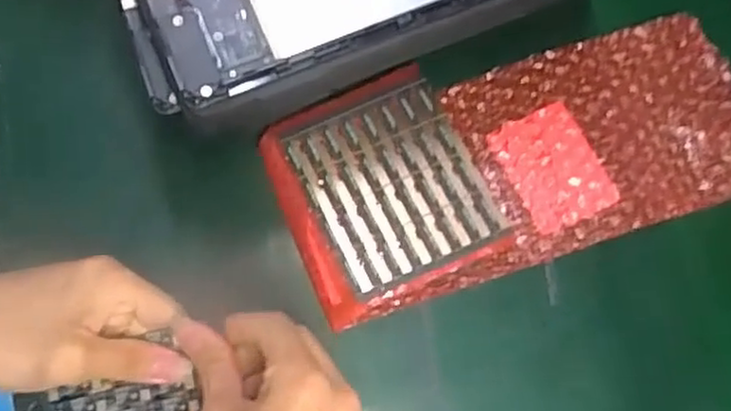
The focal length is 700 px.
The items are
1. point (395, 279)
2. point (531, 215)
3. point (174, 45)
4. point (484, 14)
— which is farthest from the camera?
point (531, 215)

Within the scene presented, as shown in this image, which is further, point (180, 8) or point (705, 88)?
point (705, 88)

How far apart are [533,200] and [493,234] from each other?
4.4cm

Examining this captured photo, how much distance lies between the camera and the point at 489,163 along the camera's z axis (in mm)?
436

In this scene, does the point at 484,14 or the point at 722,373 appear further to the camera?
the point at 722,373

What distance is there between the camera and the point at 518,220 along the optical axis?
42.7cm

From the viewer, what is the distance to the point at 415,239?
0.396 m

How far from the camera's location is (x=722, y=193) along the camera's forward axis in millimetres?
448

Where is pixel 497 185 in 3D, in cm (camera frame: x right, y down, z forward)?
(7.9, -1.2, 43.3)

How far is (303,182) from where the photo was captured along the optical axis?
0.403m

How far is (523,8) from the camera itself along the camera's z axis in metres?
0.360

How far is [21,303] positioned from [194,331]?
87 millimetres

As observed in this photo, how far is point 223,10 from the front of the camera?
1.050 feet

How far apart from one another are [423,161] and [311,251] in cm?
8.3

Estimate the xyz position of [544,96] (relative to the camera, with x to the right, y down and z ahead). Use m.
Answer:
(0.108, -0.066, 0.446)

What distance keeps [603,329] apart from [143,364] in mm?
257

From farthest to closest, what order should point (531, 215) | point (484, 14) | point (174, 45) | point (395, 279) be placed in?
point (531, 215), point (395, 279), point (484, 14), point (174, 45)

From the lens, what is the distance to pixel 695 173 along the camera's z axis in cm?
45.3

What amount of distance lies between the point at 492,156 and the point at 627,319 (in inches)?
4.77

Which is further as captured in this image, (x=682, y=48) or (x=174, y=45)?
(x=682, y=48)

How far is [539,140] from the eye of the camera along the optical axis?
438mm

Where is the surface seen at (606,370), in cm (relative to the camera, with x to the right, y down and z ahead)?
(13.4, 9.3, 40.5)

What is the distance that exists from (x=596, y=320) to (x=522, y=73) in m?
0.157
